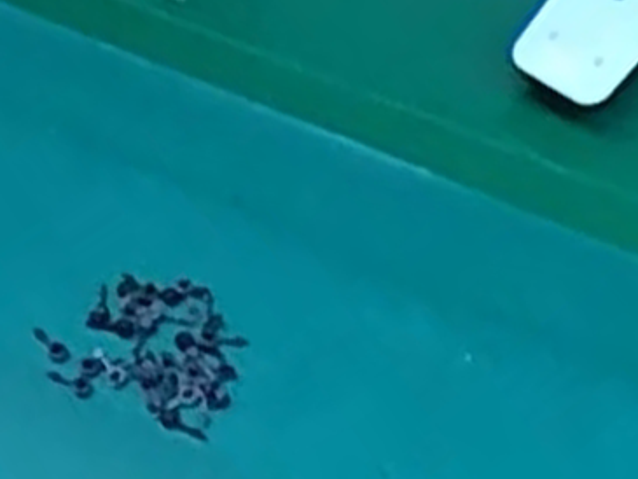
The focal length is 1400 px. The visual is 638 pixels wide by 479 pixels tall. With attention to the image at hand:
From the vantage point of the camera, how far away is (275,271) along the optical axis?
515 mm

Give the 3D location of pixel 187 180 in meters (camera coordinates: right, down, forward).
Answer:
(-0.050, -0.022, 0.530)

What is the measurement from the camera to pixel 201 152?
0.537 m

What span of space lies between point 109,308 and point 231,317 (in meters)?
0.044

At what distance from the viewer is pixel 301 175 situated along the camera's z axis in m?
0.538

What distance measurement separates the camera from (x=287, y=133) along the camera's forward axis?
0.546 metres

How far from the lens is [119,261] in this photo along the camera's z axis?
1.662ft

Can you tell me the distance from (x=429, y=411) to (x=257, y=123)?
13.5 centimetres

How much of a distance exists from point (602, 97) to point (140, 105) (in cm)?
18.0

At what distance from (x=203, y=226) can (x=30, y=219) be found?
0.230 feet

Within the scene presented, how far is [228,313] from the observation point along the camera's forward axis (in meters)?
0.507

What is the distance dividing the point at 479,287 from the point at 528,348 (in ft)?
0.091

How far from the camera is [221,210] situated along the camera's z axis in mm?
525

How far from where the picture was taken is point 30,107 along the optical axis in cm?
57.3

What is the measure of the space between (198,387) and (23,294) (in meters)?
0.077

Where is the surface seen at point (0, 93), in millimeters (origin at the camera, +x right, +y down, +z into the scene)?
(-133, -61, 579)

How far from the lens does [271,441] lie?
0.480 m

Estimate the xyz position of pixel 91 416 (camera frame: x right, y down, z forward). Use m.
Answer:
(-0.079, 0.062, 0.482)
